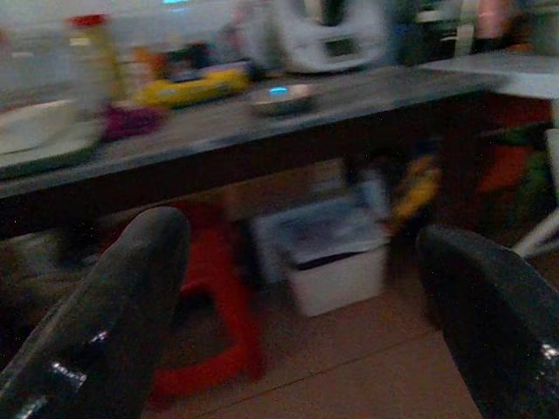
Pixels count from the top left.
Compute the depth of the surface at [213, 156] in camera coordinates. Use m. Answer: 0.536 m
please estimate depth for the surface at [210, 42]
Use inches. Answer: 40.2 in
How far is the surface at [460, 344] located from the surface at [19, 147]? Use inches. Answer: 26.2 in
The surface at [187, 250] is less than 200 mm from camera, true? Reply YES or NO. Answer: YES
